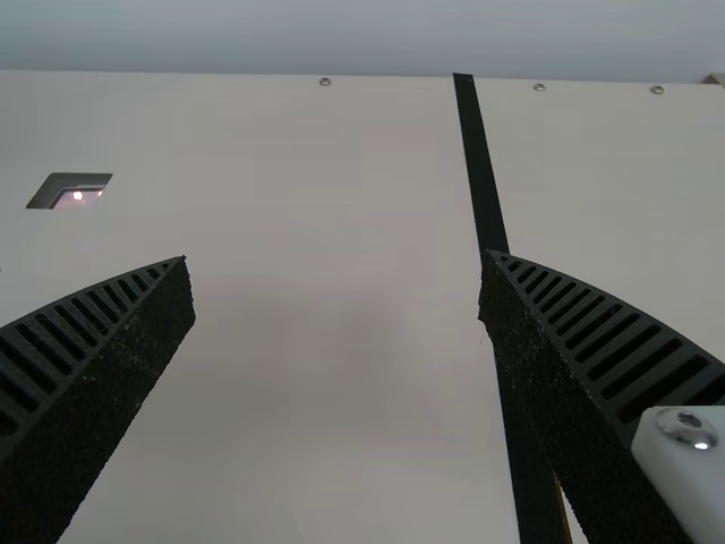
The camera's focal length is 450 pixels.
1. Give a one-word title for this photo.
Gripper
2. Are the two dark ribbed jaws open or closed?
They are open, with a wide gap between them.
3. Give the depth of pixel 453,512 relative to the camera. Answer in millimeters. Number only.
251
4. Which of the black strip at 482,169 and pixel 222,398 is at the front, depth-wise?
pixel 222,398
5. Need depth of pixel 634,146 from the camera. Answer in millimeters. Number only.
465
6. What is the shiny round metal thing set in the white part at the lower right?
It is a screw or bolt head.
